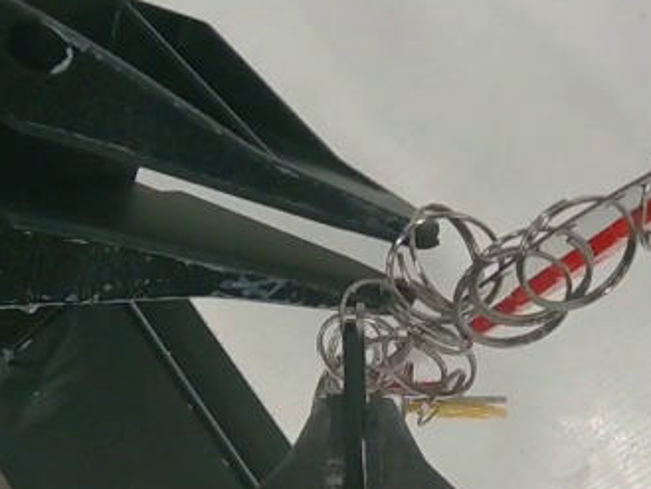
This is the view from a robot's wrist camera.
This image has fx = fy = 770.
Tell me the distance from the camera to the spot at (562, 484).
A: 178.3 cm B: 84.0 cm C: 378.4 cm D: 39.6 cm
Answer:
D
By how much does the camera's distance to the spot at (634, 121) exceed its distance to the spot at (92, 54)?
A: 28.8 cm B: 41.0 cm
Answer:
A
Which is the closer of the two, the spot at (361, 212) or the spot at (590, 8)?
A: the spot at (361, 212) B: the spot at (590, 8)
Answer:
A
